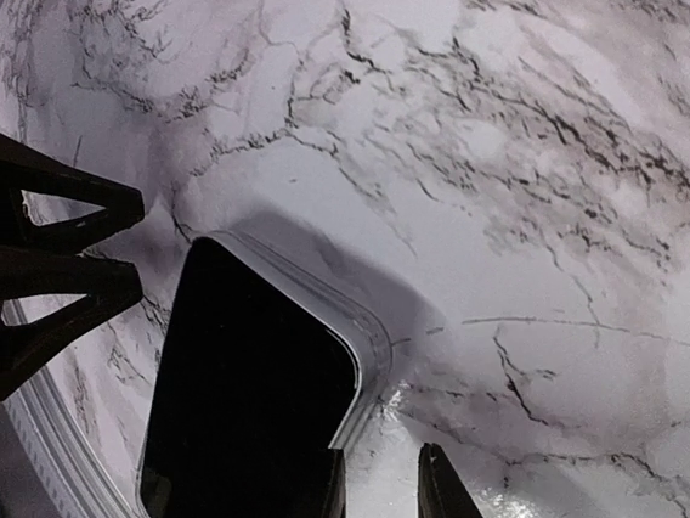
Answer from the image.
What lateral offset do the fingertips have to make up to be aligned with the phone? Roughly is fine. Don't use digits.
twenty-nine millimetres left

Along the approach direction, how far must the gripper still advance to reach the phone? Roughly is fine. Don't use digits.
twenty-two millimetres

How much do I need to move up or down, in my own frame, to center the gripper on the phone? Roughly is fine. Don't use digits.
twelve millimetres up

